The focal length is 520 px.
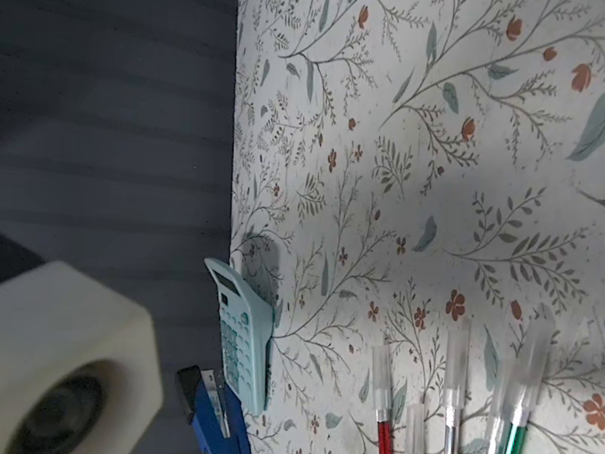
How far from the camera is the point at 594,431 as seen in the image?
18.7 cm

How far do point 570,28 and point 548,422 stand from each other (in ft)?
0.56

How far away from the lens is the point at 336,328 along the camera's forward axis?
419 millimetres

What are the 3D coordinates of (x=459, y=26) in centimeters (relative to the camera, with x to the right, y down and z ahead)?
(9.2, -10.9, 30.1)

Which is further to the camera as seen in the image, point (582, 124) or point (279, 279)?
point (279, 279)

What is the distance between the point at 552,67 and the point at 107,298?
215mm

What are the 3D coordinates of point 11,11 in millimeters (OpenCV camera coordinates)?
(-305, -216, 713)

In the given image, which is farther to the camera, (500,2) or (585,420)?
(500,2)

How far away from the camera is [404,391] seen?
12.65 inches

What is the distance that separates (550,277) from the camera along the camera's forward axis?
218 mm

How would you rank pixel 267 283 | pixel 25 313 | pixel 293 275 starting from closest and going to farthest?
pixel 25 313 → pixel 293 275 → pixel 267 283

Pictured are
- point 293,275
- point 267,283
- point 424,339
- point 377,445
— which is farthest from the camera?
point 267,283

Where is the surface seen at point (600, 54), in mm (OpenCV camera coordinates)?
(127, -70, 205)

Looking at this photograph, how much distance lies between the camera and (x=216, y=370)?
68.1 centimetres

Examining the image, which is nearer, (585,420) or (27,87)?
(585,420)

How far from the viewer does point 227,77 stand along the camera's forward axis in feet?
2.54

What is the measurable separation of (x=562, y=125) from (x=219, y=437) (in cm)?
52.2

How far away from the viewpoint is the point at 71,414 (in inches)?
3.79

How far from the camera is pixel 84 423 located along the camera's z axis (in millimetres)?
99

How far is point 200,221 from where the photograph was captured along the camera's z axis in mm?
748

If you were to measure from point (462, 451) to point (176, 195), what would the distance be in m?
0.55

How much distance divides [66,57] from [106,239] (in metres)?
0.20

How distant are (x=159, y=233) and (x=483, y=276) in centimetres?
53.9
